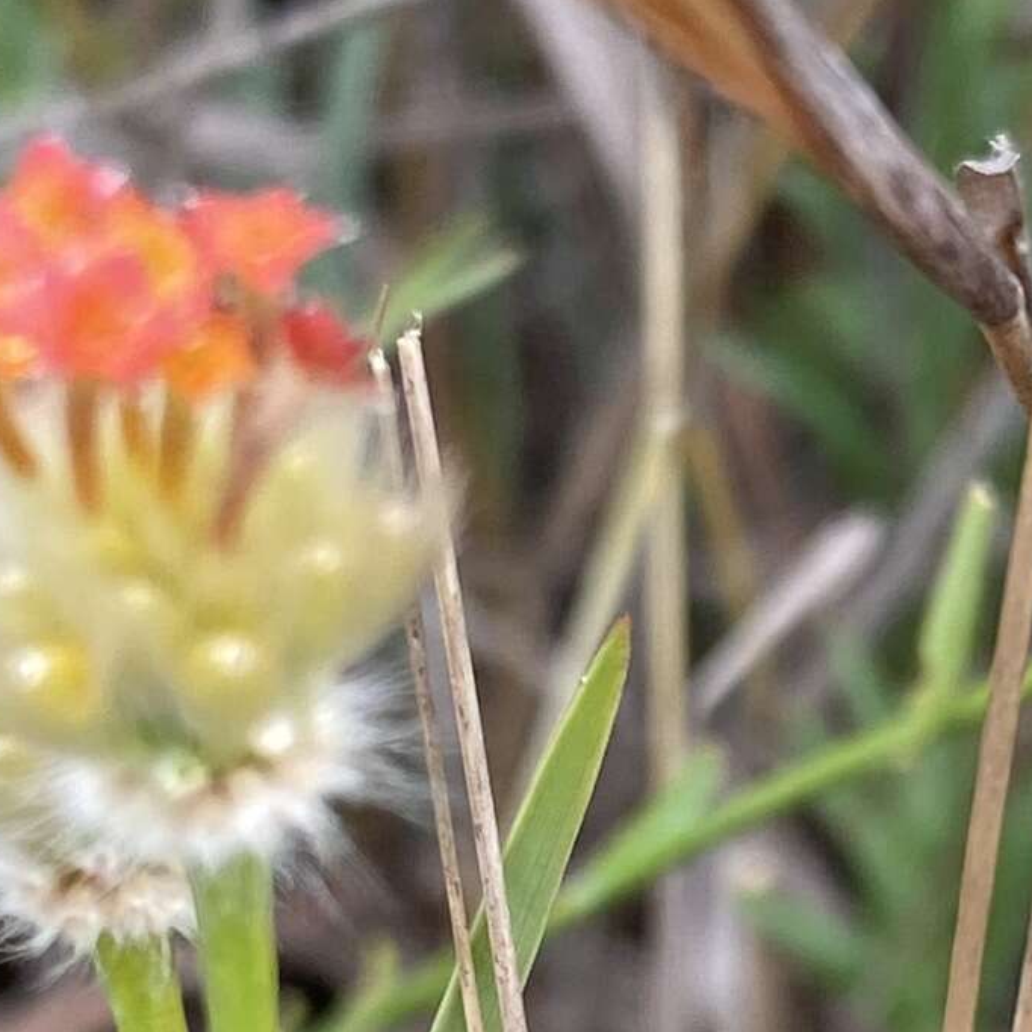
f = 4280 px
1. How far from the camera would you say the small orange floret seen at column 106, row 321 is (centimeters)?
Depth: 12.1 centimeters.
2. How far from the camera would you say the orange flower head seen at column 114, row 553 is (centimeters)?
Depth: 12.4 centimeters.
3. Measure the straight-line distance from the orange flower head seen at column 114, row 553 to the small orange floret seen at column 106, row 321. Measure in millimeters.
The distance is about 7 millimeters.
